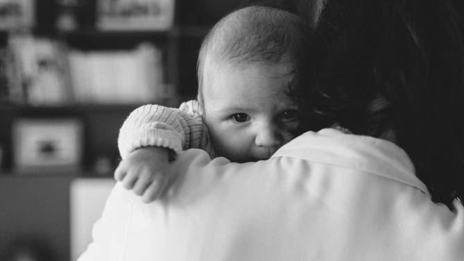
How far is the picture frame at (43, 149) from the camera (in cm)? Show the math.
Opposite edges: (13, 145), (82, 145)
Real span ≈ 35.5 cm
Span in the image = 82 - 13 = 69 px
Focal length ≈ 720 px
Distance from the camera = focal length * real span / span in the image = 720 * 35.5 / 69 = 370.4 cm
